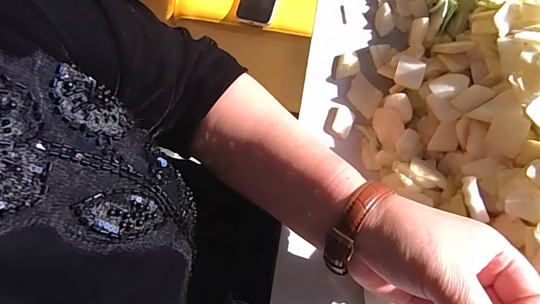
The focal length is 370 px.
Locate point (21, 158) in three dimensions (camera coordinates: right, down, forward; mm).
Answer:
(-108, 3, 168)

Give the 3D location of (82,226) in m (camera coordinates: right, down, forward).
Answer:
(-0.091, 0.037, 0.184)

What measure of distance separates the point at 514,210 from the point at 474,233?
0.060m

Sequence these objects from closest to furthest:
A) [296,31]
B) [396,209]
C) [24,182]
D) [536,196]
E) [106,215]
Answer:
[24,182] < [106,215] < [396,209] < [536,196] < [296,31]

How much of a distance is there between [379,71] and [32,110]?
276 millimetres

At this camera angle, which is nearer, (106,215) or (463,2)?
(106,215)

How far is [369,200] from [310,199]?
4.2cm

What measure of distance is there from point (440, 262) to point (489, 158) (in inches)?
4.78

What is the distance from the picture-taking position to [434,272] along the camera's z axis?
18.6 cm

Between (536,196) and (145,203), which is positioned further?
(536,196)

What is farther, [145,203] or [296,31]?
[296,31]

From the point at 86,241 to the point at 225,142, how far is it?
131 millimetres

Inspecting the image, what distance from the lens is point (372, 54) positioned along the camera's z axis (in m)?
0.356

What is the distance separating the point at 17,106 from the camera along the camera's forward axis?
174mm

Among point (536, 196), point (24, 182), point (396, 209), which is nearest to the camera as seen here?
point (24, 182)

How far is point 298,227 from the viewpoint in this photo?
265 millimetres

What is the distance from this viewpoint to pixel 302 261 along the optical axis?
300 millimetres

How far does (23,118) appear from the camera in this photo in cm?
17.4

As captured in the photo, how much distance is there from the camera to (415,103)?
12.68 inches

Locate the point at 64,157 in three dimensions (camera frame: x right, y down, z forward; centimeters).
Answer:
(-9.8, 0.3, 18.3)

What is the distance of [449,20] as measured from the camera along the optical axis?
1.144 ft

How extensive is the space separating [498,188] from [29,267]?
0.288 m

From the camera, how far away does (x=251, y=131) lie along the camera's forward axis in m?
0.280
